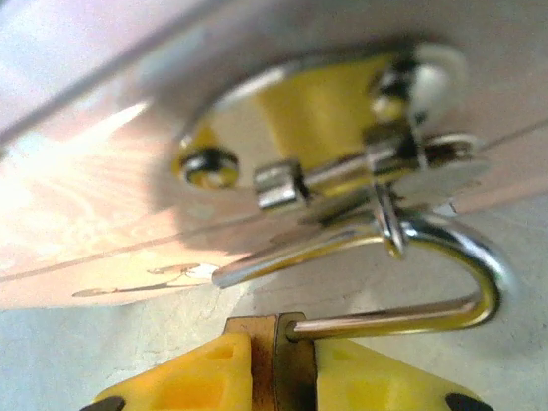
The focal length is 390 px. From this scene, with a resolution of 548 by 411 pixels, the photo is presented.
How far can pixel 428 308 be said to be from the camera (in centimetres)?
6.6

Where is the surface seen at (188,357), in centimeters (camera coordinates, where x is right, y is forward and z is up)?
(-1.7, 7.8, -3.0)

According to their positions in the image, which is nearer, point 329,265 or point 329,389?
point 329,389

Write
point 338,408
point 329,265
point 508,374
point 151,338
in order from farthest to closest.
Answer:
point 151,338 → point 329,265 → point 508,374 → point 338,408

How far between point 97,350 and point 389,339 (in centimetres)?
10.7

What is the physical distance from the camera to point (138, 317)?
0.444ft

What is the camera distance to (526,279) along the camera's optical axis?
0.270 ft

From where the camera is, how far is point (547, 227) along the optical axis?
0.270 ft

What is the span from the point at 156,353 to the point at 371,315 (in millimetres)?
85

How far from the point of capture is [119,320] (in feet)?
0.46

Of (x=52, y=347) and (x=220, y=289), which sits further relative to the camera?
(x=52, y=347)

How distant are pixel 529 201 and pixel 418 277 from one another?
0.03 metres

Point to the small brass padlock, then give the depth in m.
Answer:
[280, 366], 0.082 m

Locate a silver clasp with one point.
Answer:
[343, 139]

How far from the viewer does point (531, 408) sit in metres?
0.08

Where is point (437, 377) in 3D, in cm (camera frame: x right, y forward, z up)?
(2.9, 6.8, -3.1)

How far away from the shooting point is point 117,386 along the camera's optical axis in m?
0.07

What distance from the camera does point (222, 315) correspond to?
11.8 cm

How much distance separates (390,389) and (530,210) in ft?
0.16
